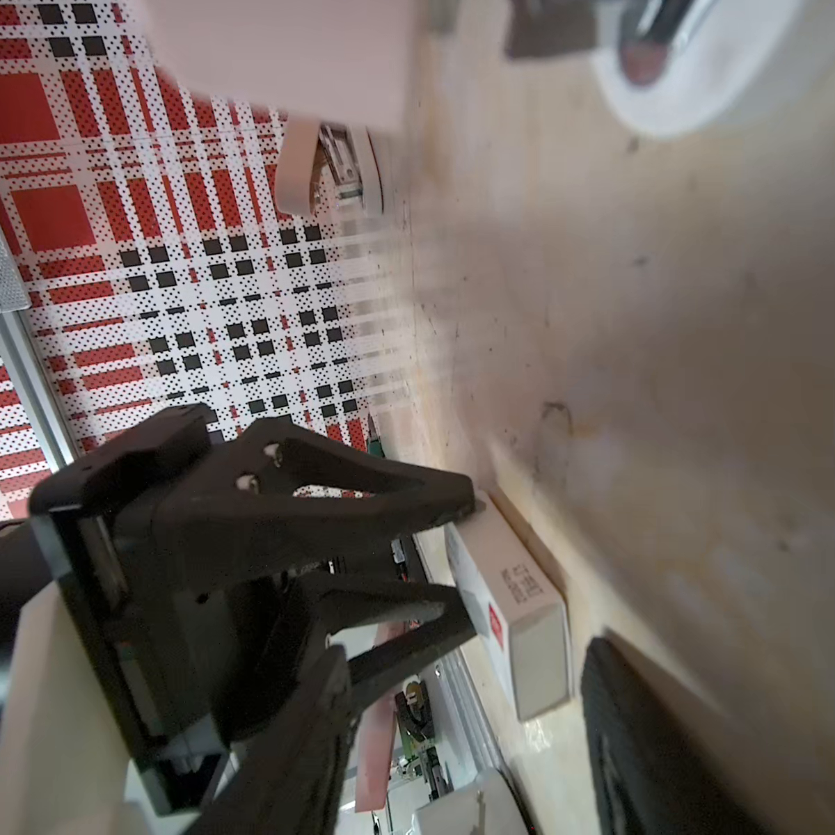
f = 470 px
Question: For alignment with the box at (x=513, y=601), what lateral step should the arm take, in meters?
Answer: Right: 0.012 meters

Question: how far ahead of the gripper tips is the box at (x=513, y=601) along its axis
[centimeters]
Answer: 1.5 centimeters

